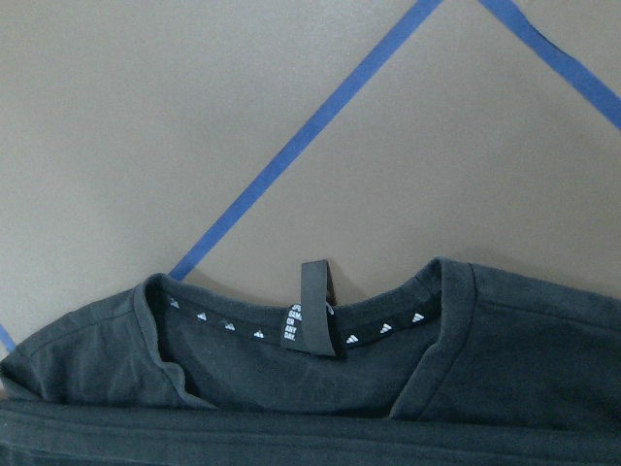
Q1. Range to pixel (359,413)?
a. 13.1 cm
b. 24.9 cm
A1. b.

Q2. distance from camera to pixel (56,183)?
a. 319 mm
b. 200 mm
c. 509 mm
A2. a.

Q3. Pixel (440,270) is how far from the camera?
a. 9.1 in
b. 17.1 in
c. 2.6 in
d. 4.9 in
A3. a.

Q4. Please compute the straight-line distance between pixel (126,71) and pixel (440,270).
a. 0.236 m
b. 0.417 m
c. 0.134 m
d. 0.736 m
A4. a.

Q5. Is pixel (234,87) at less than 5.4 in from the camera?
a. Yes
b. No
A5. b.

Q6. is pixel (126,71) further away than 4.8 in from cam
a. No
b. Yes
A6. b.

